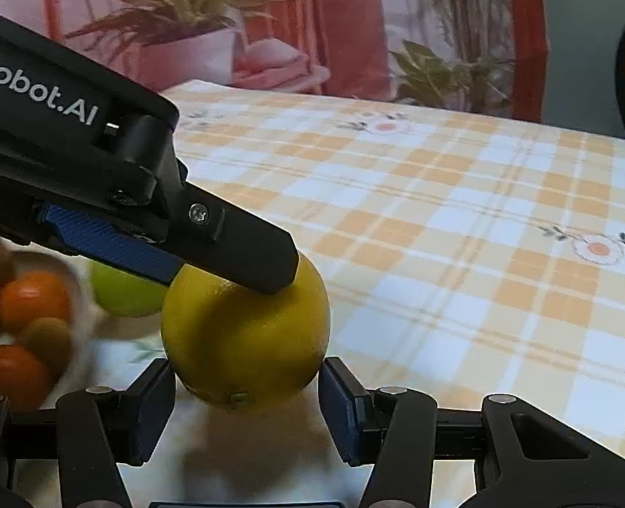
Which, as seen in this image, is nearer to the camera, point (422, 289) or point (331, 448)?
point (331, 448)

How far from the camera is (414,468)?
0.231ft

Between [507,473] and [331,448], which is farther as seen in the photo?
[331,448]

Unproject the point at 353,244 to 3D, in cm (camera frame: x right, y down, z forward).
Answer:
(2.3, -0.5, 27.7)

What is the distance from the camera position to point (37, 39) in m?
0.064

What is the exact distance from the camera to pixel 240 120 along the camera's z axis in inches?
18.96

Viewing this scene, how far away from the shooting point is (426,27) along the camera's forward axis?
790 millimetres

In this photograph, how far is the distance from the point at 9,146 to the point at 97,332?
0.186m

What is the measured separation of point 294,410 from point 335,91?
0.695 meters

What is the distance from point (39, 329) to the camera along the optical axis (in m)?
0.194

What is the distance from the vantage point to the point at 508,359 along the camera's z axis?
0.636 feet

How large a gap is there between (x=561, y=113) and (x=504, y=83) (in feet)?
1.881

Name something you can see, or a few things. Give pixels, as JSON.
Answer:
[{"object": "plate", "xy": [63, 265]}]

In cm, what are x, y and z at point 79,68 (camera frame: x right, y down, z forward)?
(-3.7, -3.0, 7.0)

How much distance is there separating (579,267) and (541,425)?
182mm

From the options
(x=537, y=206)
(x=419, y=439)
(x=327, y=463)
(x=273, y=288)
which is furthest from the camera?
(x=537, y=206)

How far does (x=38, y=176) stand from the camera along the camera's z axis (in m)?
0.078

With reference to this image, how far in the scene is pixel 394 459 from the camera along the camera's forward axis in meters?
0.073
